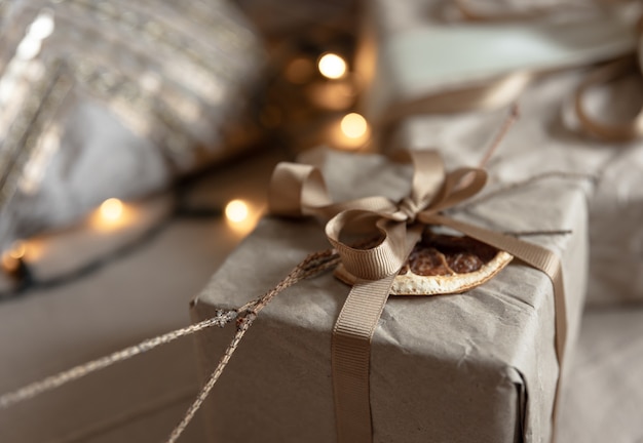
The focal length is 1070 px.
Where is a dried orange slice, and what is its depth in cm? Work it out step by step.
Position in the image: (442, 266)
Opposite edges: (341, 280), (512, 255)
Apparent size = sqrt((512 - 341)**2 + (280 - 255)**2) = 173 px
True size ~ 6.0 cm
Distance = focal length * true size / apparent size = 1070 * 6.0 / 173 = 37.1 cm
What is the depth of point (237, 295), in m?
0.372
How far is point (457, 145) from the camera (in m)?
0.460
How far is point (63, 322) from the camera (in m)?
0.488
